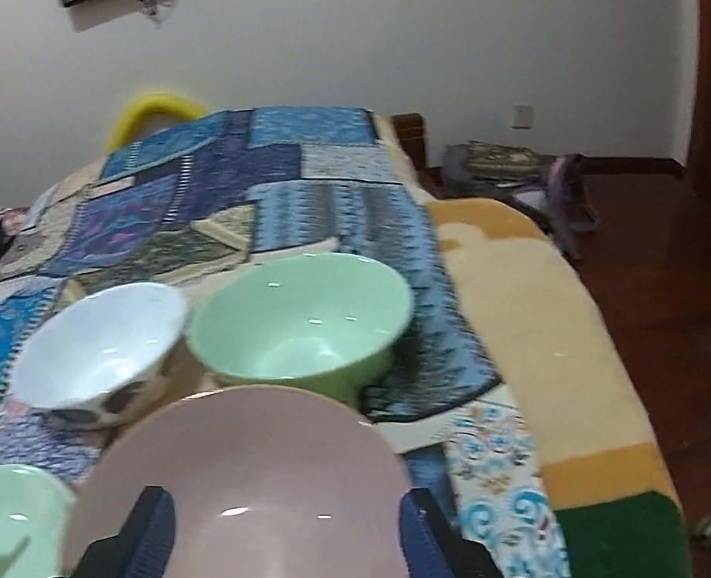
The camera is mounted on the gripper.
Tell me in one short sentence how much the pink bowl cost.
I can't tell the pink bowl's price from a photo.
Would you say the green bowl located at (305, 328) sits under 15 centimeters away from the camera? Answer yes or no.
No.
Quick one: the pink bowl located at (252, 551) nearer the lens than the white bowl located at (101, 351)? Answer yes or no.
Yes.
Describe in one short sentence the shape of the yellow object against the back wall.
It is curved like an arch.
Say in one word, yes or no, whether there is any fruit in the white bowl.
No
